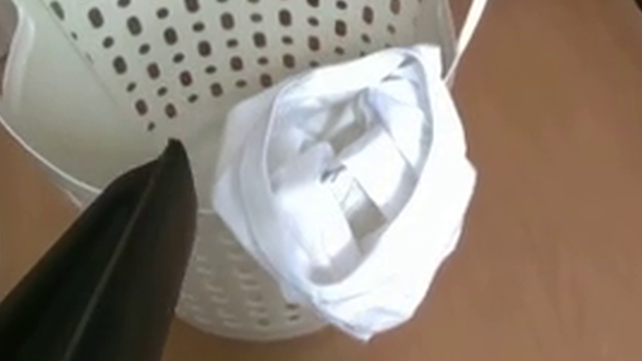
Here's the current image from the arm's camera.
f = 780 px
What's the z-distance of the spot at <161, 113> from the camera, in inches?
37.5 in

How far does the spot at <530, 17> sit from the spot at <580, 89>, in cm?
15.8 cm

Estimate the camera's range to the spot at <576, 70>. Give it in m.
1.079 m

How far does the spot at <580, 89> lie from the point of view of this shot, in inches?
41.6 in

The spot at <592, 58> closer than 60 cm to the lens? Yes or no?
no

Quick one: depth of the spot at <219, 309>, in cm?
76.1 cm

